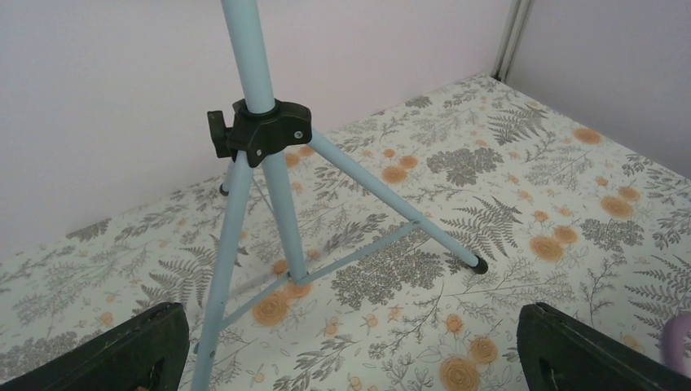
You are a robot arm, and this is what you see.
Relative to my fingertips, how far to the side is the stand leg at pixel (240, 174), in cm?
7.5 to the left
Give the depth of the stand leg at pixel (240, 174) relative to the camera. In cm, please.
23.5
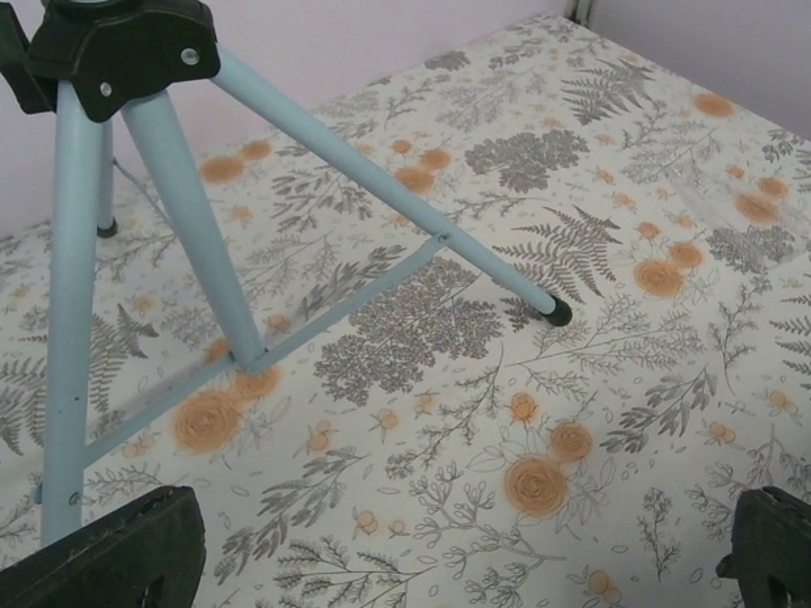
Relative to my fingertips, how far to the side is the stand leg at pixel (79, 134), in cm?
12.9 to the left
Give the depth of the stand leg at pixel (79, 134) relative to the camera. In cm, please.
18.6
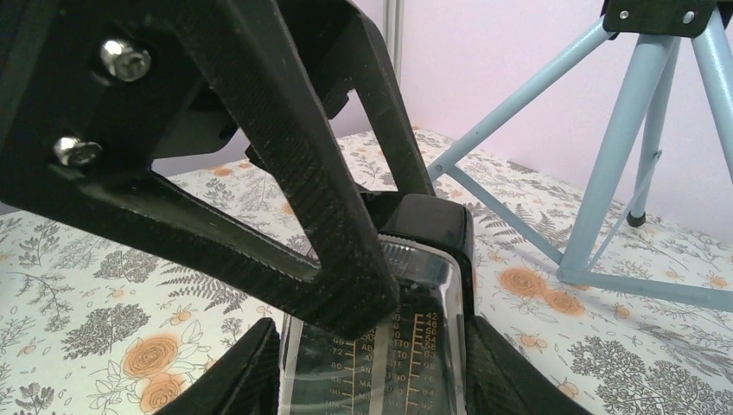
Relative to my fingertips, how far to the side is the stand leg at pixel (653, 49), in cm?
16.6 to the right
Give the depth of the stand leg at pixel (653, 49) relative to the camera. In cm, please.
22.2
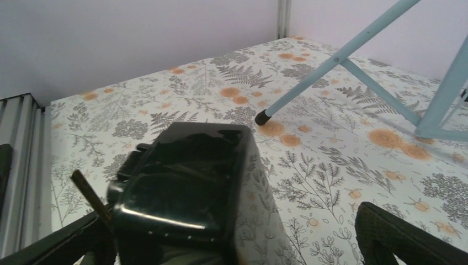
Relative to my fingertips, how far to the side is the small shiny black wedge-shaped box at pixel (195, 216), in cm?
1.0 to the left
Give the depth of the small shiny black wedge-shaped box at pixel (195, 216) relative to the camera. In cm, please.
5.1
